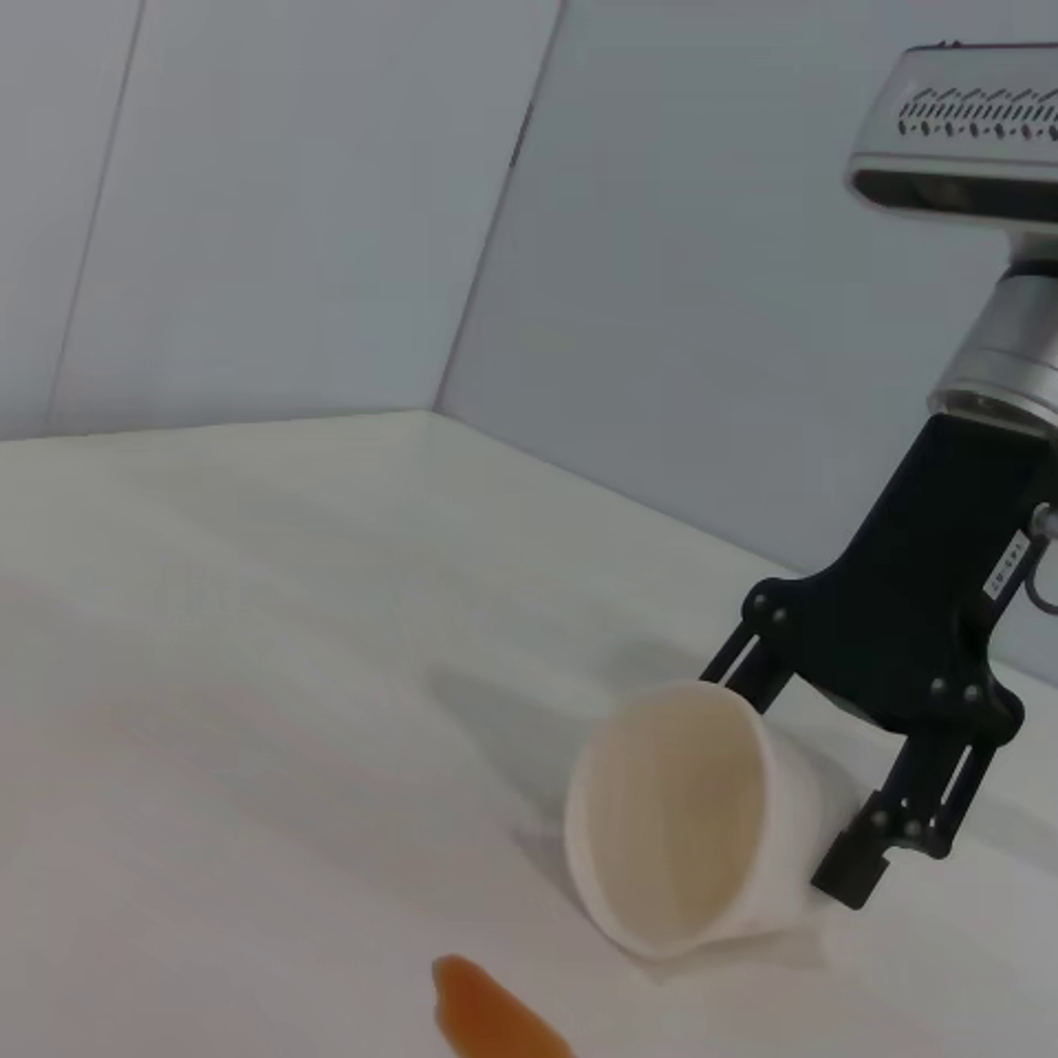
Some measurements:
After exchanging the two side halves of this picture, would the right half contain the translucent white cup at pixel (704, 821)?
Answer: No.
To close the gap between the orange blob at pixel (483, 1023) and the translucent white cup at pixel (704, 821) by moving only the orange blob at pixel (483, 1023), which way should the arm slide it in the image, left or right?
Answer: Right.
